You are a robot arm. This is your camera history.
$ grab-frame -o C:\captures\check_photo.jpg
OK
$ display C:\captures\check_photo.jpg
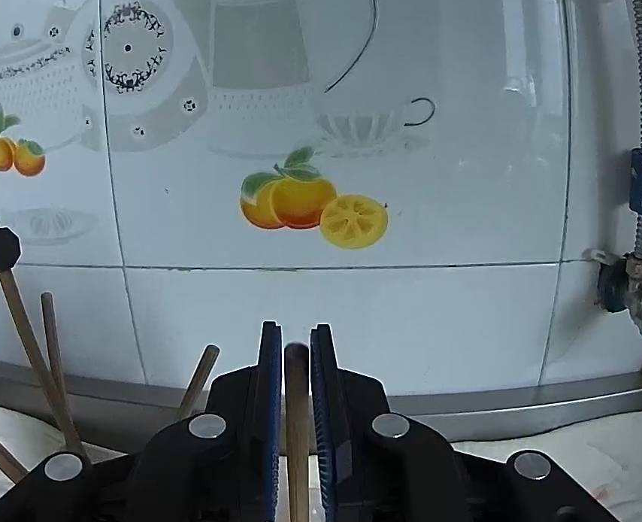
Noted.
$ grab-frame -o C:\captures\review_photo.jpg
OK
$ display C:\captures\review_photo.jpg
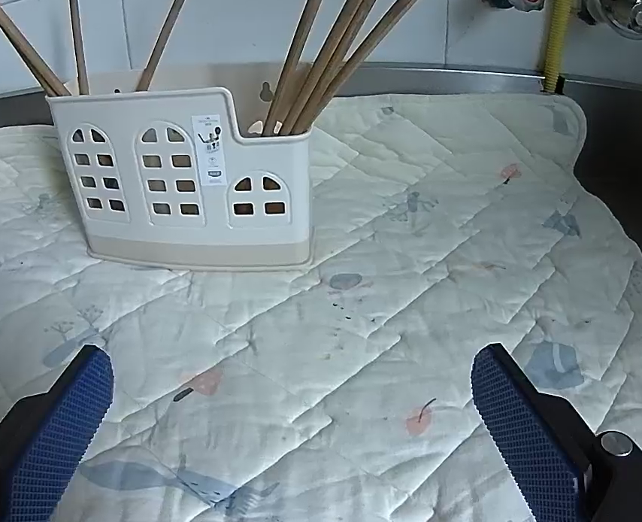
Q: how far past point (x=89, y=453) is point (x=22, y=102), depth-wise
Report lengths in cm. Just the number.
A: 19.7
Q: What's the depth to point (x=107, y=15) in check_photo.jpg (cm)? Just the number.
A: 27.2
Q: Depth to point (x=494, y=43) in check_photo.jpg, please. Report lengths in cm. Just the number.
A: 26.6
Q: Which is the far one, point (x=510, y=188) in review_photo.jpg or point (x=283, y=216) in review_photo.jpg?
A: point (x=510, y=188) in review_photo.jpg
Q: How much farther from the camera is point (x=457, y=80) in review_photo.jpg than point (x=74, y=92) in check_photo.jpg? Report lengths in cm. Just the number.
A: 13.5
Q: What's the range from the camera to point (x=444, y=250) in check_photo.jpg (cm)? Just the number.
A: 31.6
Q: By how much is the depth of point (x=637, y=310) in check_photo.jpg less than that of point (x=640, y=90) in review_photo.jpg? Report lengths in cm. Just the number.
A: 16.4
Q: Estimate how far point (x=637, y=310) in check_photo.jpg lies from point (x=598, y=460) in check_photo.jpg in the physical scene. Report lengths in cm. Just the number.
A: 15.6
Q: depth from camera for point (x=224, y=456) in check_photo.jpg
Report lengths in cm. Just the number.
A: 7.5
